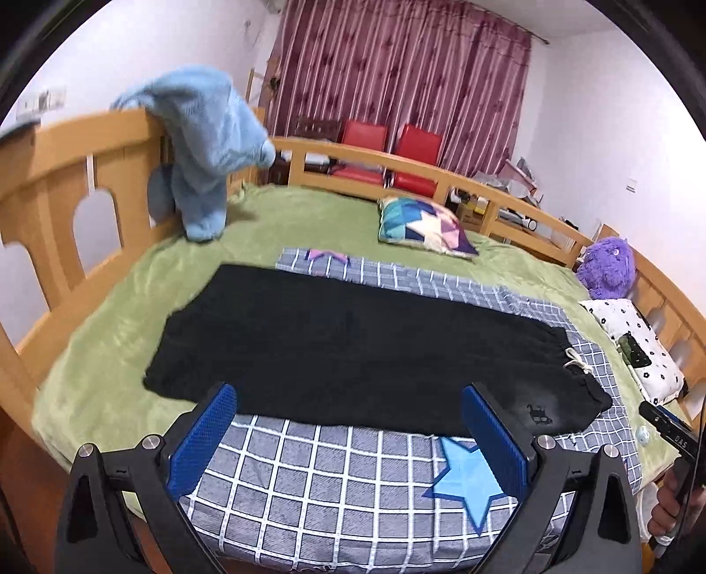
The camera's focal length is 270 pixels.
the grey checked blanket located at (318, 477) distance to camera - 27.7 centimeters.
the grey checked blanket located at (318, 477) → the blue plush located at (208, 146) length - 68.2 centimeters.
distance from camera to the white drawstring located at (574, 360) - 50.3 centimeters.
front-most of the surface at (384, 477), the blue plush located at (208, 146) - The surface at (384, 477).
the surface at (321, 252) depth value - 71.2 centimeters.
